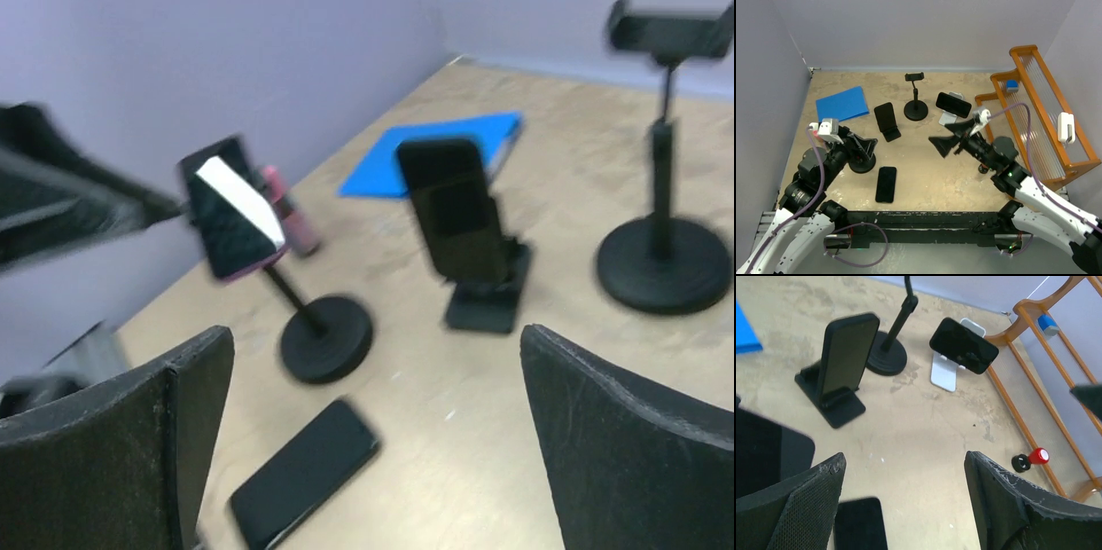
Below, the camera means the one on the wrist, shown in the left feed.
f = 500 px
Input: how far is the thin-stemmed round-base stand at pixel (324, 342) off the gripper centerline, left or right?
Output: left 2.3 inches
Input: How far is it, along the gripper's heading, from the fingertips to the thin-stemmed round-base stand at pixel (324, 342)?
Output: 7.7 inches
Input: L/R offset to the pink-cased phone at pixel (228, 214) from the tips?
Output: left 5.2 inches
